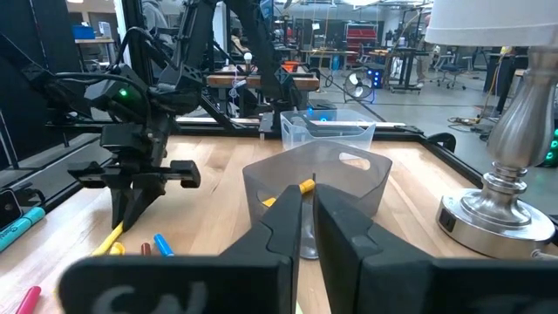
Prompt: Out of pixel column 512, row 172 and pixel column 466, row 130, which one is the farther away?
Response: Pixel column 466, row 130

Prompt: Out of pixel column 14, row 23 and pixel column 527, row 82, which one is the farther away?
Response: Pixel column 14, row 23

Prompt: Out of pixel column 176, row 221 and pixel column 230, row 133, which one is the farther away?
Response: Pixel column 230, row 133

Prompt: How far does the camera sit from pixel column 137, row 108?
Response: 377 millimetres

Prompt: If you measured straight from pixel column 230, row 133 to pixel column 512, row 172 with a ruler, what would you get?
Response: 597 millimetres

Prompt: How far is pixel column 527, row 82 to pixel column 176, row 221?
Response: 473 millimetres

